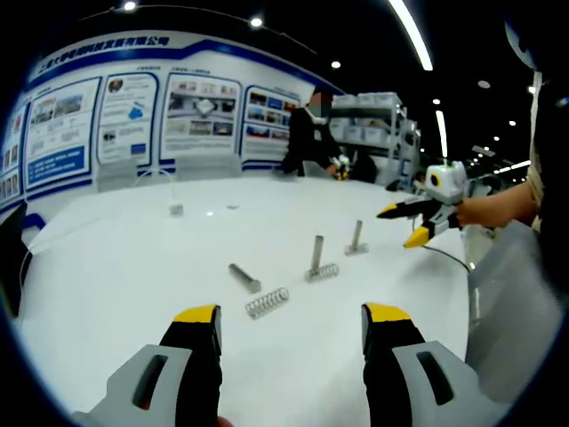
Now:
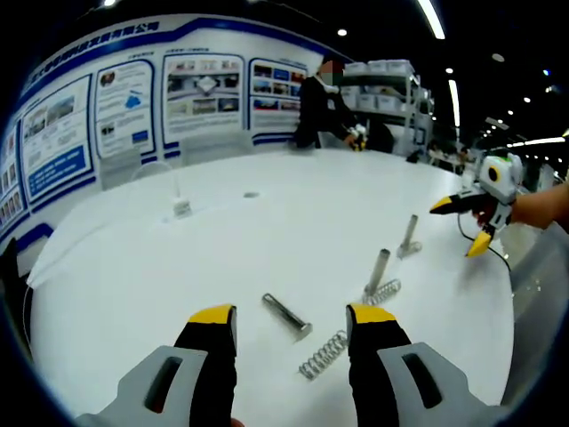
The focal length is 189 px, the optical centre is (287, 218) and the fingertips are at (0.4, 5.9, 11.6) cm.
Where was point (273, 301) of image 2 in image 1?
[235, 267]
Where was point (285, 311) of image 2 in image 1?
[243, 272]
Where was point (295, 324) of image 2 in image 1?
[248, 280]
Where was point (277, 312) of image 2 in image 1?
[238, 276]
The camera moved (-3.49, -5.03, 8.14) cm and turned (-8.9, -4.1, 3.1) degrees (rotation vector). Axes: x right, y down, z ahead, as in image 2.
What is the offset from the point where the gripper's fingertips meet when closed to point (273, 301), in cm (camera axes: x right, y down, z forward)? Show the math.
In image 1: (235, 267)
Lens distortion: small
With the camera's turn undone = (235, 267) rotated by (8.9, 4.1, -3.1) degrees = (252, 238)
Disparity in y = 238 - 301 = -63 px
Pixels from centre = 238 - 218 = 20 px
Depth = (focal length * move down - pixels from centre * move ahead) / disparity = (189 * (-5.03) - 20 * 8.14) / (-63) = (-950.67 - 162.8) / (-63) = -1113.47 / (-63) = 17.7 cm
Right of the camera ≈ -1.5 cm
Down from the camera ≈ 8.3 cm
From the fingertips = (right, down, depth) - fingertips = (-1.5, 8.3, 17.7) - (0.4, 5.9, 11.6) = (-1.9, 2.4, 6.1) cm
If I closed now, would that point be between the fingertips? no
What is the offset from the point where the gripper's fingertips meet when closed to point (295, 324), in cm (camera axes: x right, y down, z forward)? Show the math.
In image 1: (248, 280)
Lens distortion: too large to triangulate
Depth by eye ≈ 14.7 cm
Right of the camera ≈ 0.7 cm
Down from the camera ≈ 9.3 cm
From the fingertips = (right, down, depth) - fingertips = (0.7, 9.3, 14.7) - (0.4, 5.9, 11.6) = (0.3, 3.4, 3.1) cm
If I closed now, would that point be between the fingertips? no
